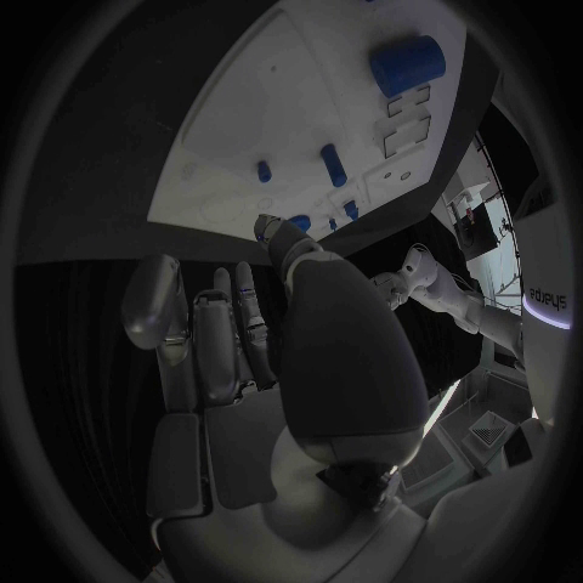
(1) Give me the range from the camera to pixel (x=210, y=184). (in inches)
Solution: 6.2 inches
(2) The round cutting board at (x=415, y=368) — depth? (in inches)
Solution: not in the image
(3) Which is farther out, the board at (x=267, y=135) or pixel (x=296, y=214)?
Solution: pixel (x=296, y=214)
